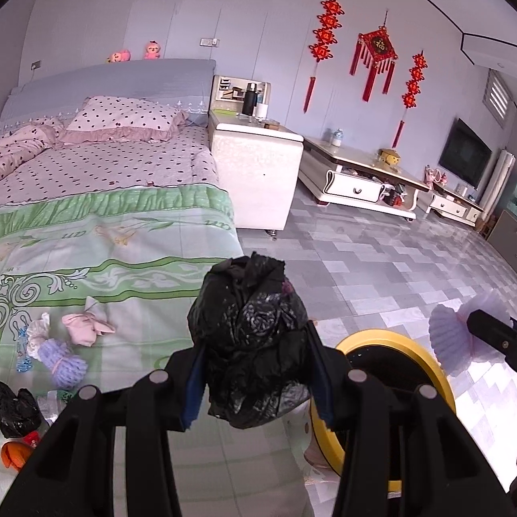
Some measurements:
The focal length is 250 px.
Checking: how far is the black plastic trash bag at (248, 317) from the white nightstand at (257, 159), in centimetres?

Roughly 116.6 centimetres in a straight line.

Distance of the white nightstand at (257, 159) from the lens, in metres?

That's 1.120 metres.

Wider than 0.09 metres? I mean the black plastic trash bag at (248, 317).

Nope.

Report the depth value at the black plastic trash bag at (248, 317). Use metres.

It's about 0.093 metres away.

